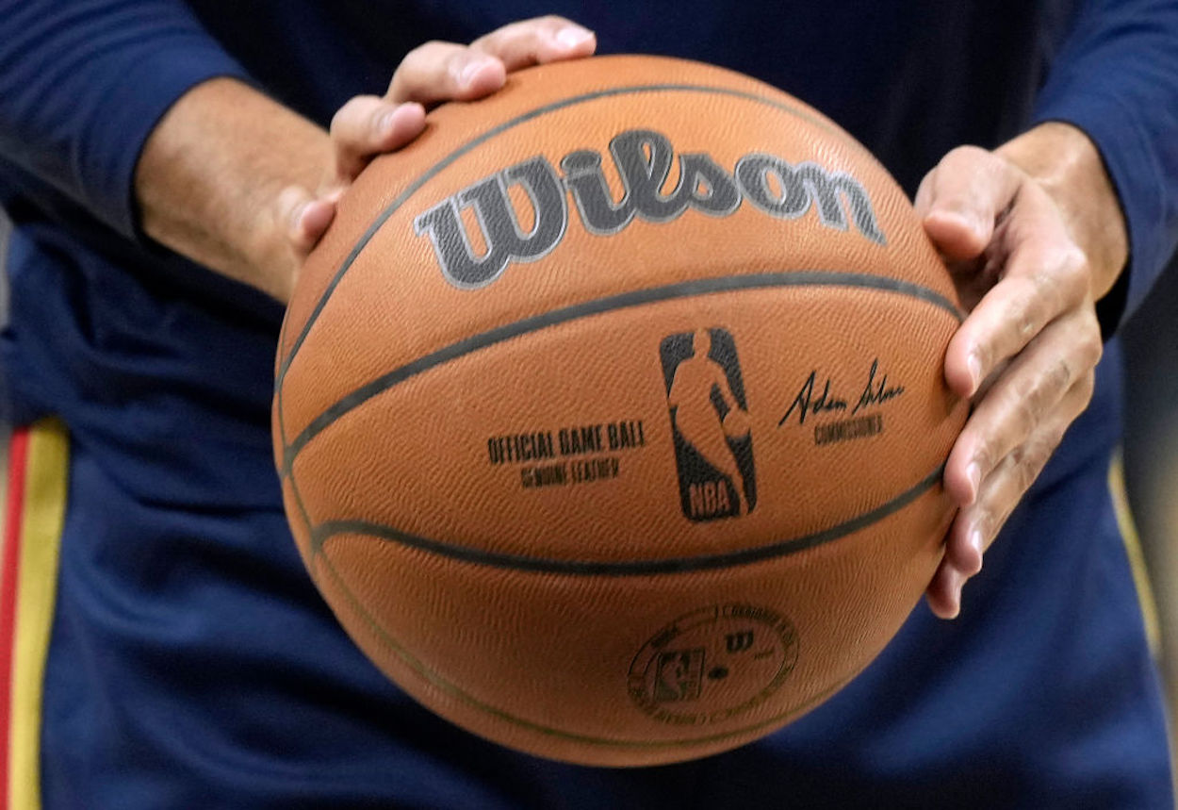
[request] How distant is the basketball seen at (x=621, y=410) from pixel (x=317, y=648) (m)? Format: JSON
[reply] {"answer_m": 0.327}
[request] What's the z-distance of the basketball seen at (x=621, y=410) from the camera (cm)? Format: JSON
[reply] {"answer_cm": 56.9}
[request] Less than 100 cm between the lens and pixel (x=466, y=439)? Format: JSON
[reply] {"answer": true}
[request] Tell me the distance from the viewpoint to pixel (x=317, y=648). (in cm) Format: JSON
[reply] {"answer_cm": 84.0}
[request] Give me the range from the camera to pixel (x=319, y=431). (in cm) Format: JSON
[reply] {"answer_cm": 61.8}
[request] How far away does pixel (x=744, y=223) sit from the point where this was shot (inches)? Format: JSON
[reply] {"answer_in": 23.3}
